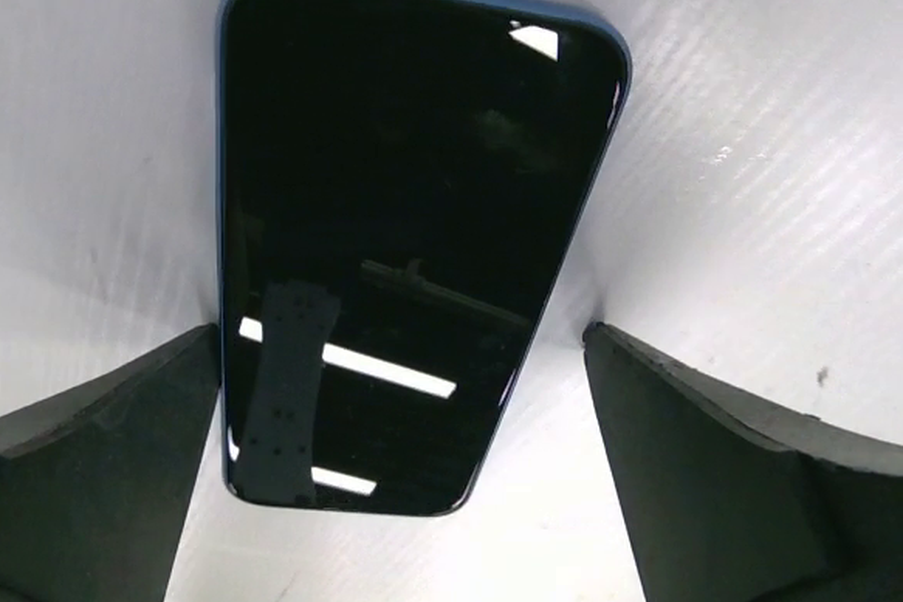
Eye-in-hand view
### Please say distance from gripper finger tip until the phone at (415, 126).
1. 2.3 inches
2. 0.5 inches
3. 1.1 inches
1

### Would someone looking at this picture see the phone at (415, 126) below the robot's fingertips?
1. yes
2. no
2

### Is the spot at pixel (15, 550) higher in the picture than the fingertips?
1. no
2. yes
1

